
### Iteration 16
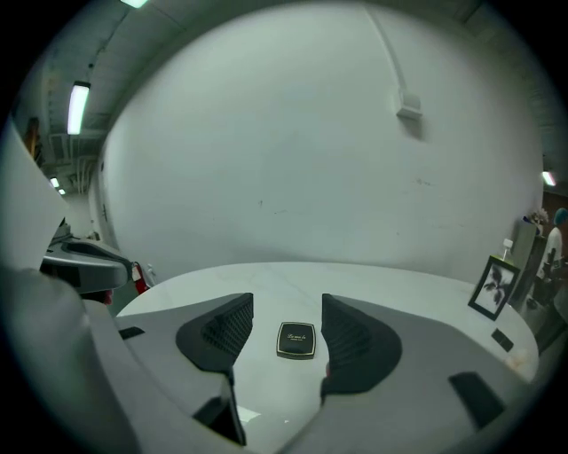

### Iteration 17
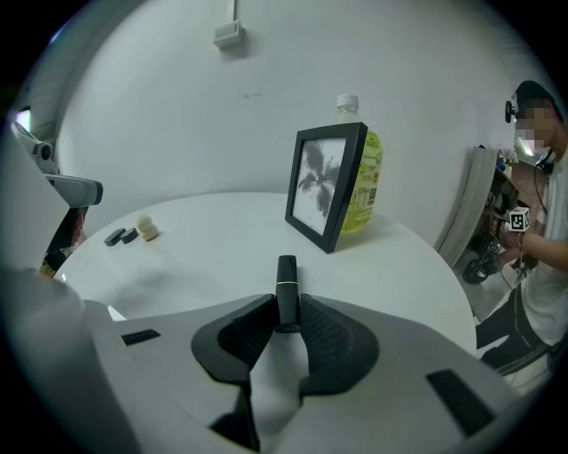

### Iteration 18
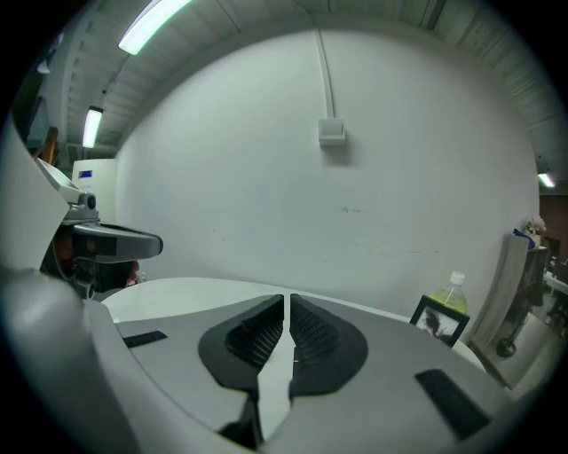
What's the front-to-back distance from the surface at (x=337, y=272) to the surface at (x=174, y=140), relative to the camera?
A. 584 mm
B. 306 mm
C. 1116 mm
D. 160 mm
D

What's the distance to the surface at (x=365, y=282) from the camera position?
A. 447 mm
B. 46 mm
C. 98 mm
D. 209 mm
A

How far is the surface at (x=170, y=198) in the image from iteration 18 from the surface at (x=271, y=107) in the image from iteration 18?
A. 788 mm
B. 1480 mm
A

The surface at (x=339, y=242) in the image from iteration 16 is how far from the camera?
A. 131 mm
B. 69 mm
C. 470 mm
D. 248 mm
C

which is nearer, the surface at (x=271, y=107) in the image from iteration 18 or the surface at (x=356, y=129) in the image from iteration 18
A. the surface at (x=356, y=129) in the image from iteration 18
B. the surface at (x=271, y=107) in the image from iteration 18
A

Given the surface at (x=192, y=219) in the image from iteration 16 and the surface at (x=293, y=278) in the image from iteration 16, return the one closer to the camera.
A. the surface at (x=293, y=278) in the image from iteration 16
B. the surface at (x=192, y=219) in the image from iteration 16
A

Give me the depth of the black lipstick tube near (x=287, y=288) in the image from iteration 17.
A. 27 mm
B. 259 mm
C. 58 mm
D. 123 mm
D

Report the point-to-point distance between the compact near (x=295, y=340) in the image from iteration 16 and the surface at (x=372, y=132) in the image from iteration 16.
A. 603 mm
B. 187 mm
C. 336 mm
A

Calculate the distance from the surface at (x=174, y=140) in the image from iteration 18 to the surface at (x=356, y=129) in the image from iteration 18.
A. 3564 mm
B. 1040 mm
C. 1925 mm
B

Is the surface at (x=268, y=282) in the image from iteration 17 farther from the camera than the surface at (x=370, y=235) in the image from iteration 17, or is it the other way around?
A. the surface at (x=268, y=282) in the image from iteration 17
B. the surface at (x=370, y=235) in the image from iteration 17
B

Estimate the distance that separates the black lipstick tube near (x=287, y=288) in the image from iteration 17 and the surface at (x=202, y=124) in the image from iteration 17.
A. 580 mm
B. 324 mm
A

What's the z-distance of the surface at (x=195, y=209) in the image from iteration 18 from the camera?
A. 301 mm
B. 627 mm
B

